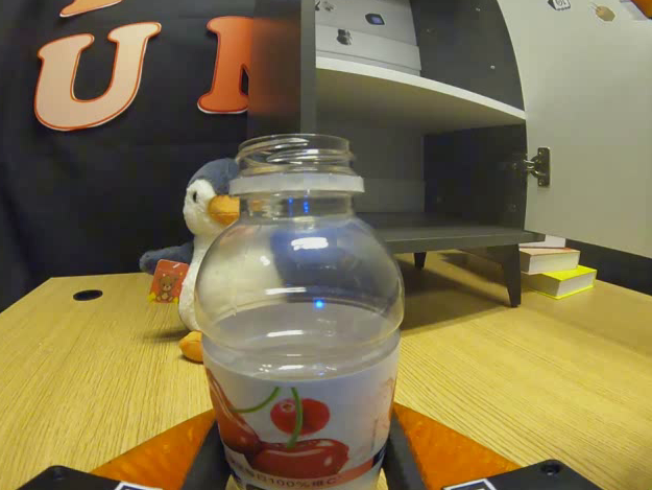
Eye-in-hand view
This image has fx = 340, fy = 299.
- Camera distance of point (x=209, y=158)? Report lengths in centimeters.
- approx. 63.0 cm
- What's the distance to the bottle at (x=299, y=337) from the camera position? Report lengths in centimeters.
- approx. 8.3 cm
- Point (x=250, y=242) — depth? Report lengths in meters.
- approx. 0.093 m
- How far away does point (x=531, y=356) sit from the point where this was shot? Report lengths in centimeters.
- approx. 31.2 cm
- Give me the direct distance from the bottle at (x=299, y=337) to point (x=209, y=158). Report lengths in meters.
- approx. 0.637 m
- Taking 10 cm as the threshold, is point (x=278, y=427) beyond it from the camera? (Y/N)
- N
